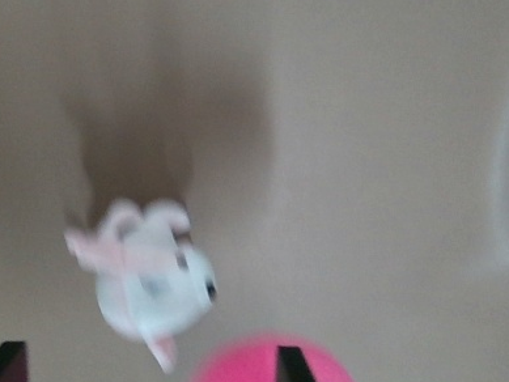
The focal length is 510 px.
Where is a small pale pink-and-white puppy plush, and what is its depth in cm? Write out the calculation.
Location: (155, 285)
Opposite edges: (114, 203), (179, 331)
Apparent size = √((179 − 114)² + (331 − 203)²) = 144 px
Real size ≈ 15.8 cm
Distance = focal length × real size ÷ apparent size = 510 × 15.8 ÷ 144 = 56.0 cm
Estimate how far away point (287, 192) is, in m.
0.55
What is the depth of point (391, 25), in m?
0.47
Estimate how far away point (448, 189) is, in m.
0.54
